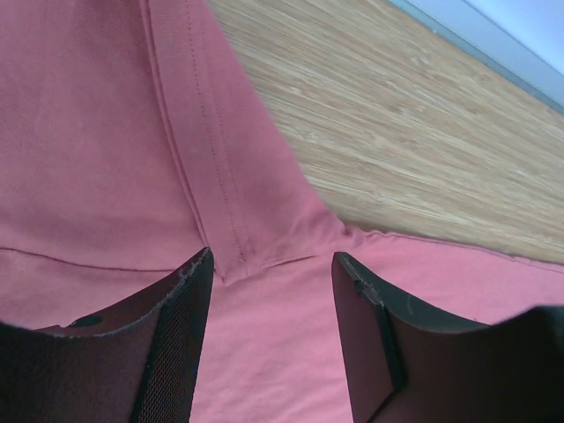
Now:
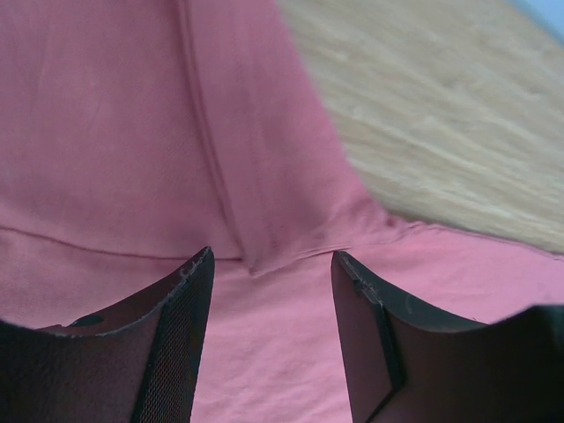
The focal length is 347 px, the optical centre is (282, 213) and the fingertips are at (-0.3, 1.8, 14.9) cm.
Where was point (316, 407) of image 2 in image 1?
[293, 406]
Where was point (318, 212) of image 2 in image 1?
[281, 225]
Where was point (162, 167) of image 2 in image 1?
[141, 192]
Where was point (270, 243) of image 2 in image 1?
[239, 254]
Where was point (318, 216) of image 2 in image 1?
[281, 229]
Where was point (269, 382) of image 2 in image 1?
[247, 383]
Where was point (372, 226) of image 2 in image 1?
[330, 236]
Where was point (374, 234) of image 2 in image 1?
[332, 243]
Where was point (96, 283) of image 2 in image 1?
[86, 294]
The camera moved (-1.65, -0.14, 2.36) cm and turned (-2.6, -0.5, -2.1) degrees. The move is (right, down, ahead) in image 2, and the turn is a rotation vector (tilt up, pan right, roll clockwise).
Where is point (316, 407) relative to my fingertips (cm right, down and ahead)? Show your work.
Match in image 1: (293, 406)
Lens distortion: small
With the camera's turn undone = (293, 406) rotated by (2.6, 0.5, 2.1) degrees = (289, 386)
Parallax in x = 289 - 316 = -27 px
Pixels from centre = 289 - 282 = 7 px
Depth = (focal length · move right - pixels from centre · move ahead) / parallax = (347 · (-1.65) - 7 · 2.36) / (-27) = (-572.55 - 16.52) / (-27) = -589.07 / (-27) = 21.8 cm
Right of the camera ≈ 2.2 cm
Down from the camera ≈ 12.3 cm
Offset = (right, down, depth) - fingertips = (2.2, 12.3, 21.8) - (-0.3, 1.8, 14.9) = (2.5, 10.5, 6.9) cm
Would closing now pinch that exact spot? no
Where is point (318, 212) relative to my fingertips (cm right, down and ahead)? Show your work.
Match in image 1: (281, 225)
Lens distortion: small
With the camera's turn undone = (281, 225) rotated by (2.6, 0.5, 2.1) degrees = (284, 209)
Parallax in x = 284 - 318 = -34 px
Pixels from centre = 284 - 282 = 2 px
Depth = (focal length · move right - pixels from centre · move ahead) / parallax = (347 · (-1.65) - 2 · 2.36) / (-34) = (-572.55 - 4.72) / (-34) = -577.27 / (-34) = 17.0 cm
Right of the camera = (x - centre x) · depth / focal length = (318 - 282) · 17.0 / 347 = 1.8 cm
Down from the camera = (y - centre y) · depth / focal length = (212 - 213) · 17.0 / 347 = 0.0 cm
Offset = (right, down, depth) - fingertips = (1.8, 0.0, 17.0) - (-0.3, 1.8, 14.9) = (2.1, -1.8, 2.1) cm
Would closing now pinch that exact spot? no
